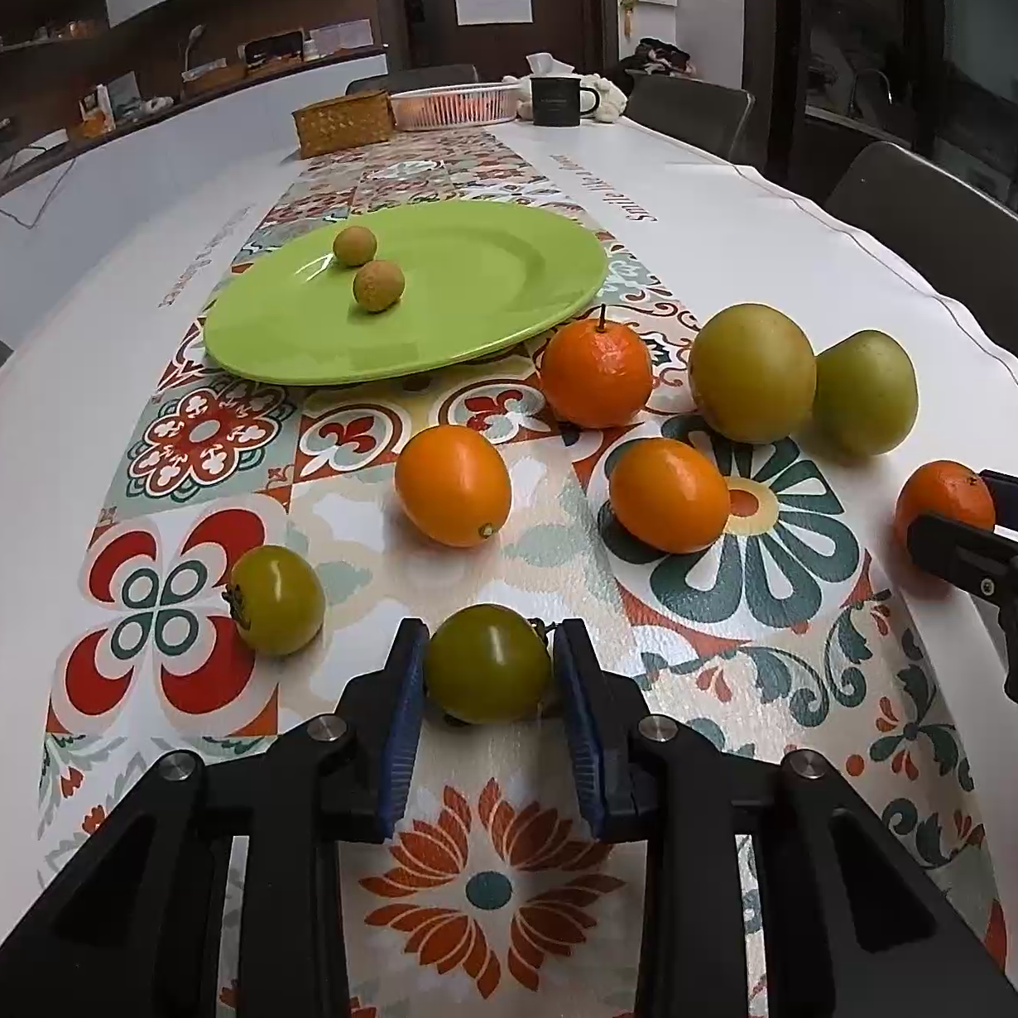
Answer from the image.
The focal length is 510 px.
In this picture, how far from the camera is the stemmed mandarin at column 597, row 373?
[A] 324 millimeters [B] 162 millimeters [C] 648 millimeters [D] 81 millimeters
B
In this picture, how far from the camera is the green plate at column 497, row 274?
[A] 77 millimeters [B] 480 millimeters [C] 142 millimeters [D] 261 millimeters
D
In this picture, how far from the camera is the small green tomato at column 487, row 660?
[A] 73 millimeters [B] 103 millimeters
B
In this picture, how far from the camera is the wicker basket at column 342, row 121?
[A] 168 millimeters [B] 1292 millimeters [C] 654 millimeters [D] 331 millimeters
C
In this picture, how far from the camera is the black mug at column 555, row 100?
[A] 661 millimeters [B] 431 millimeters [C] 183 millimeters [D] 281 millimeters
A
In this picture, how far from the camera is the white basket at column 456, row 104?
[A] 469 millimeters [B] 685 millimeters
B
